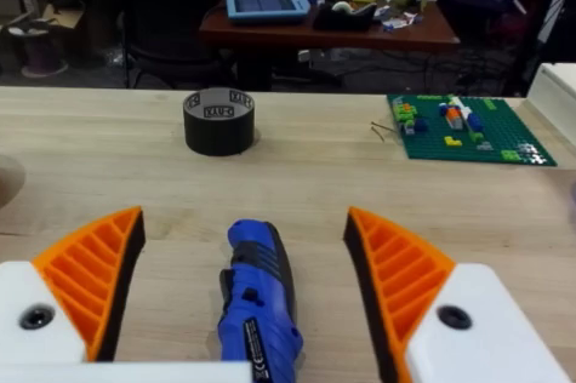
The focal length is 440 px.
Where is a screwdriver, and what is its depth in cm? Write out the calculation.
Pixel: (256, 314)
Opposite edges: (220, 318), (295, 318)
Size in pixels = 295 - 220 = 75 px
Physical size ≈ 5.3 cm
Distance = focal length · physical size / size in pixels = 440 · 5.3 / 75 = 31.1 cm
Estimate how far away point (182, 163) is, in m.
0.512
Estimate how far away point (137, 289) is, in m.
0.366
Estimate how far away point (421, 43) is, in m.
1.173
